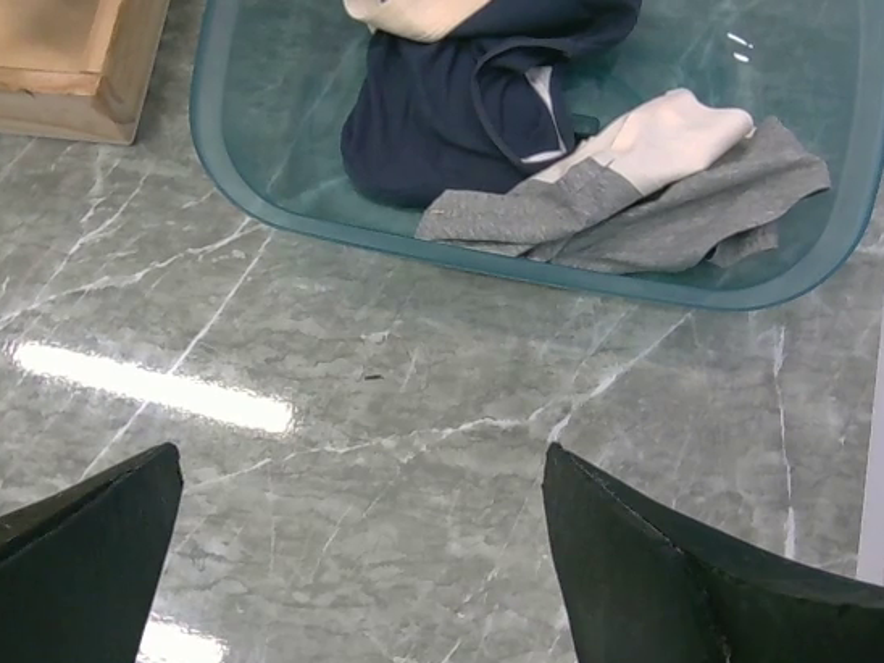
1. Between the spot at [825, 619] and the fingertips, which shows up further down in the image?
The spot at [825, 619] is further down in the image.
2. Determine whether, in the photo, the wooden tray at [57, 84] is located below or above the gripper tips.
The wooden tray at [57, 84] appears above the gripper tips in the photo.
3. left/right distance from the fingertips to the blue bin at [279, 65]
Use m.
It's 0.067 m to the left.
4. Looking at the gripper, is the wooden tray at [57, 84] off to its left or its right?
Looks like left.
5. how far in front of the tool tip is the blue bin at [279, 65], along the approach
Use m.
Approx. 0.367 m.
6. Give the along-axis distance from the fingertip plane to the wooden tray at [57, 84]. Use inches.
11.7 in in the pointing direction.
